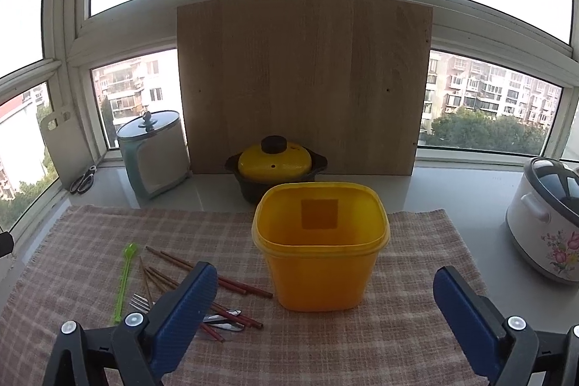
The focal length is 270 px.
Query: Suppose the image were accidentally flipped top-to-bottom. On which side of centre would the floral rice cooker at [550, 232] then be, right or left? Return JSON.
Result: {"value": "right"}
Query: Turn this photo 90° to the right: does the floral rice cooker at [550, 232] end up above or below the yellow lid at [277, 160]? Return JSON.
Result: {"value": "below"}
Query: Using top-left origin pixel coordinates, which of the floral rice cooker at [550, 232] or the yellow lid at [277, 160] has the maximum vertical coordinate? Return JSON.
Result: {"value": "the floral rice cooker"}
